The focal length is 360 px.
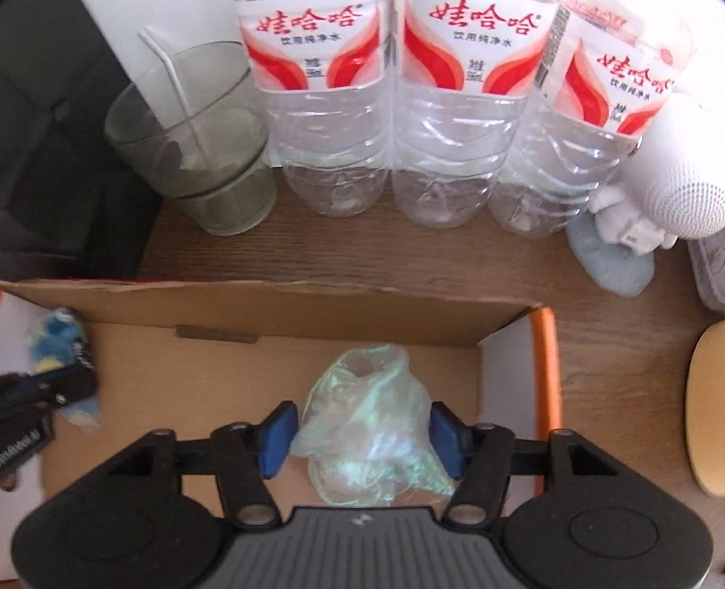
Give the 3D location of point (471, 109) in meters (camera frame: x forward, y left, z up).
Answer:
(0.131, -0.045, 0.078)

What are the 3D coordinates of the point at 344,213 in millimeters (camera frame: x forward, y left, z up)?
(227, 11, 52)

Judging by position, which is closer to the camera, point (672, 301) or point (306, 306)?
point (306, 306)

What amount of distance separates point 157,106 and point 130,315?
0.126 m

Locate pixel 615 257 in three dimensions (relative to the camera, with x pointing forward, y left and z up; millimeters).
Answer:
(203, -174, 29)

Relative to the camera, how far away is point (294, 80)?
12.6cm

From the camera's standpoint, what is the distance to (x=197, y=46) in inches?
6.13

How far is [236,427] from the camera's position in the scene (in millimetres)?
90

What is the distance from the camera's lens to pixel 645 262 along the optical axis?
20.3cm

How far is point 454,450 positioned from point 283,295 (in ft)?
0.289

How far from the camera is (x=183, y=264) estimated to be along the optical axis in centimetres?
22.5

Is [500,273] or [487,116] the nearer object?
[487,116]

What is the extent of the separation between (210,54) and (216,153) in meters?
0.067

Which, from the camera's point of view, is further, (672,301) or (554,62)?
(672,301)

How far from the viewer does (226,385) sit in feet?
0.626

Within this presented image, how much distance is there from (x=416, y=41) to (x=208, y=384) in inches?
7.89

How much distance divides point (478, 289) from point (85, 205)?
0.243 m

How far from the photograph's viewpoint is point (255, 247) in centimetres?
22.6

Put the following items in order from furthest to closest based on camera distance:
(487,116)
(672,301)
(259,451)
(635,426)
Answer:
(672,301)
(635,426)
(487,116)
(259,451)

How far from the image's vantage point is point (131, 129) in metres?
0.157

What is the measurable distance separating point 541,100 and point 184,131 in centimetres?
15.6

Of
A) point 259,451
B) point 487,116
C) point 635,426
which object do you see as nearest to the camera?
point 259,451

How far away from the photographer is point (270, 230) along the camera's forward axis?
231 millimetres
